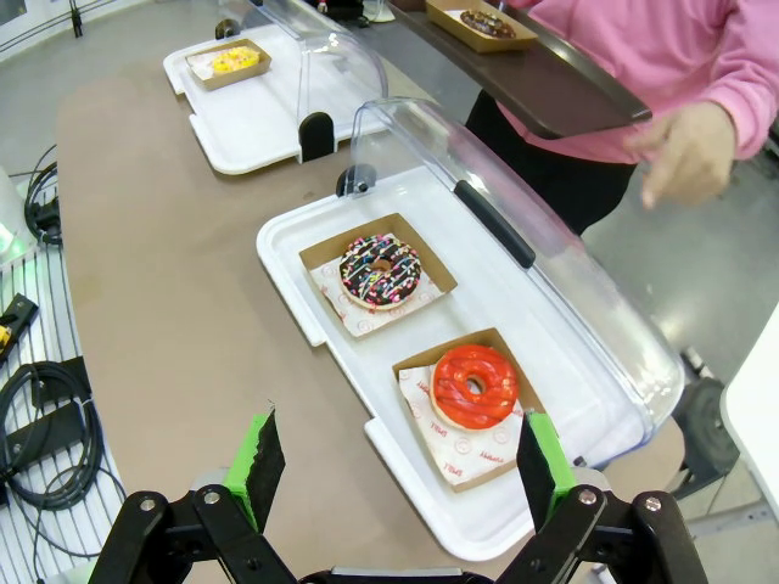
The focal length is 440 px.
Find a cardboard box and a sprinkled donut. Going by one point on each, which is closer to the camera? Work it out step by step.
Cardboard box: at (453, 21), depth ≈ 56.0 cm
Sprinkled donut: at (380, 267), depth ≈ 49.9 cm
Depths: 49.9 < 56.0
Closer to the camera: sprinkled donut
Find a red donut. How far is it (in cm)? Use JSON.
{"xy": [466, 408], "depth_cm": 42.0}
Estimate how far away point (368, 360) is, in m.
0.468
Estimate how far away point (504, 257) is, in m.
0.572
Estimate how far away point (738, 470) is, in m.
1.313
